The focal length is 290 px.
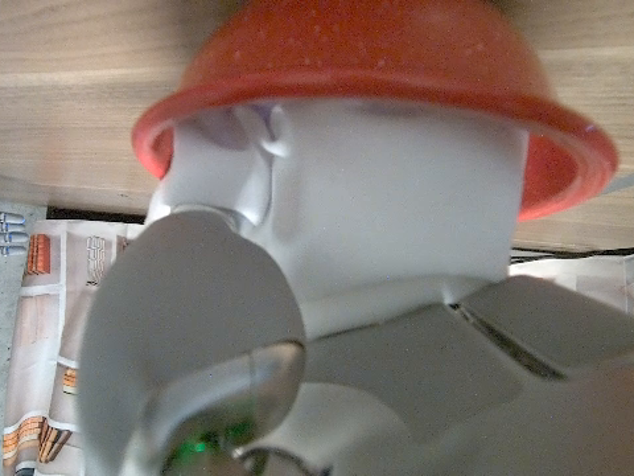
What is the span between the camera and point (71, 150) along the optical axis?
27.8 cm

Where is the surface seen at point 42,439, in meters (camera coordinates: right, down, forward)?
(-0.785, 0.531, 0.715)

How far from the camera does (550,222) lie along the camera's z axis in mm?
392

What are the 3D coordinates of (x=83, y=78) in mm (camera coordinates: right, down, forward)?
(-133, -84, 154)

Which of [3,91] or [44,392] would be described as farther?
[44,392]

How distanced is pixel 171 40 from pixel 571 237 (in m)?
0.549

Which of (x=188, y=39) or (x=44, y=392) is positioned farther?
(x=44, y=392)

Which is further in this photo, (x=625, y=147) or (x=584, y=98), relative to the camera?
(x=625, y=147)

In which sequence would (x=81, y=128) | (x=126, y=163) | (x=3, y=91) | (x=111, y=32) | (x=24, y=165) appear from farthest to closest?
(x=24, y=165) → (x=126, y=163) → (x=81, y=128) → (x=3, y=91) → (x=111, y=32)

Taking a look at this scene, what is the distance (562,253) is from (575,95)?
1.871 feet

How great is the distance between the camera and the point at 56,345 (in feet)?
2.525

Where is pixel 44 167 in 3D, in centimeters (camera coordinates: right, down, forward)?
(-37.5, -9.0, 35.9)

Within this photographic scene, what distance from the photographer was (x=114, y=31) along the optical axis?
120mm

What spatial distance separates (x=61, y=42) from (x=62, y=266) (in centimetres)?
93.2

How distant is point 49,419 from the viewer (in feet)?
2.371

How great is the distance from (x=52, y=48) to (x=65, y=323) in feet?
3.134

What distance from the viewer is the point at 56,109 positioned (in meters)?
0.193

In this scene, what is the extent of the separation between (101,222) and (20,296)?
293mm

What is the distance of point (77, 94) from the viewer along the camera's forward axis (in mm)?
172

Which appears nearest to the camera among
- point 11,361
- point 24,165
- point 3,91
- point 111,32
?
point 111,32

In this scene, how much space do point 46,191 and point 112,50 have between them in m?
0.617

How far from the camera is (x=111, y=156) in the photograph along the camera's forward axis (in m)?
0.289

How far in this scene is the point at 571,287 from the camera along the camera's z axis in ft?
2.017
